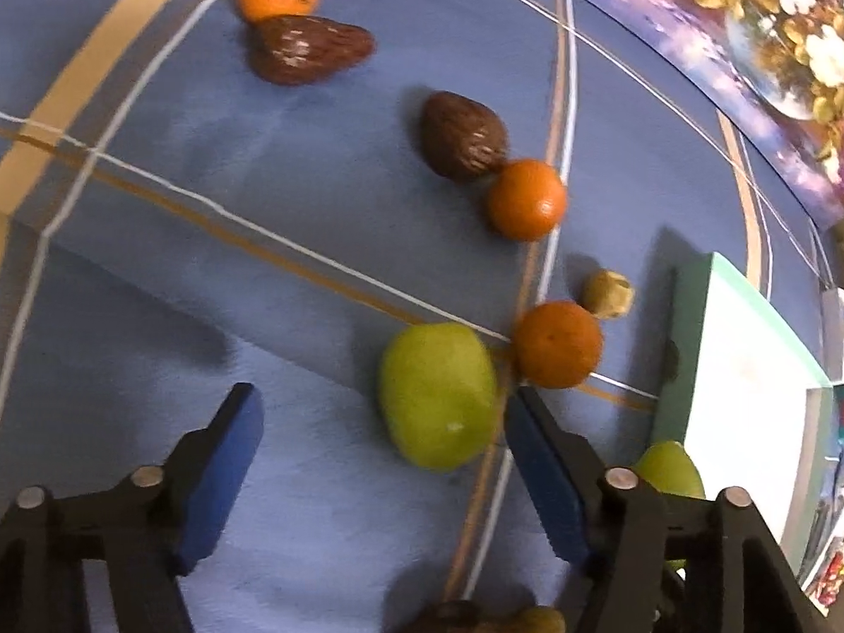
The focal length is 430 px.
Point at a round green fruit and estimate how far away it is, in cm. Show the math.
Pixel: (437, 371)
Edges: (380, 403), (497, 391)
Span in the image = sqrt((497 - 380)^2 + (403 - 391)^2) = 118 px
Real span: about 3.9 cm
Depth = focal length * real span / span in the image = 430 * 3.9 / 118 = 14.2 cm
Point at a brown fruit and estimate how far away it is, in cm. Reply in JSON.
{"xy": [461, 132], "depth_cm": 16.6}
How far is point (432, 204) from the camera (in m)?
0.180
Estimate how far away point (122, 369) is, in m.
0.130
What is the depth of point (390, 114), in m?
0.186
